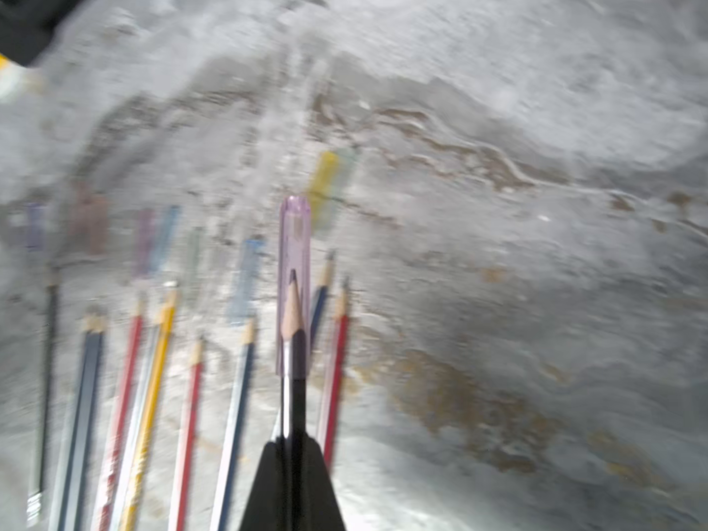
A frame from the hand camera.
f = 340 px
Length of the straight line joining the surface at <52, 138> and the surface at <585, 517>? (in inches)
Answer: About 19.2 in.
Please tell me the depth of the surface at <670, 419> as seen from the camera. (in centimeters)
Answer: Approximately 12.5 cm.
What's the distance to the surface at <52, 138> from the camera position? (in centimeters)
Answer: Looks like 31.4 cm.
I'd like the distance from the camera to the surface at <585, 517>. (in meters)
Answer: 0.125 m from the camera.
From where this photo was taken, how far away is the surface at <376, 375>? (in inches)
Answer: Somewhere near 6.1 in.
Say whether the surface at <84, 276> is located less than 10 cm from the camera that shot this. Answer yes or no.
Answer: no
